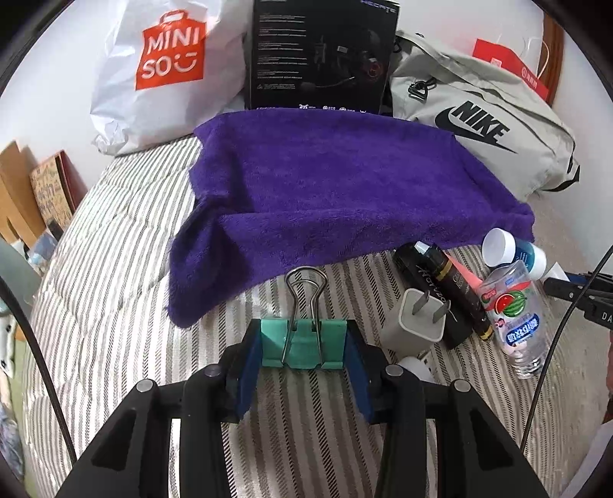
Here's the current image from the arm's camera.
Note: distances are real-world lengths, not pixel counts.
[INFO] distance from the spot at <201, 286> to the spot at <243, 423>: 7 cm.
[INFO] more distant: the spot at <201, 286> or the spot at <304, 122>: The spot at <304, 122>.
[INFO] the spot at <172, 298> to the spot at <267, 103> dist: 32 cm.
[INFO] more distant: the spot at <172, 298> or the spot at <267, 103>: The spot at <267, 103>.
